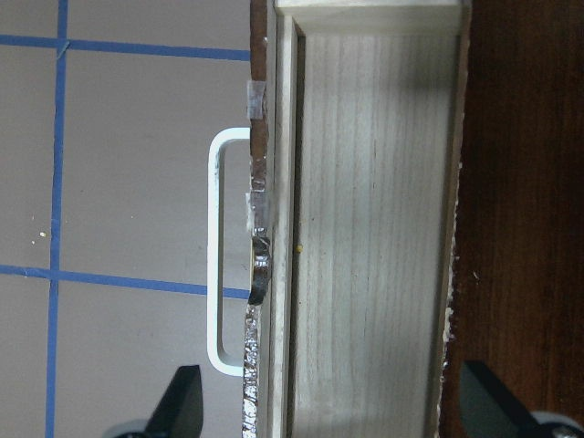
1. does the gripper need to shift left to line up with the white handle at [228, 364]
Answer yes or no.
yes
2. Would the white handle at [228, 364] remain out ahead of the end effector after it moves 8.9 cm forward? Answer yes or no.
yes
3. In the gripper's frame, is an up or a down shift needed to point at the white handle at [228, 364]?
down
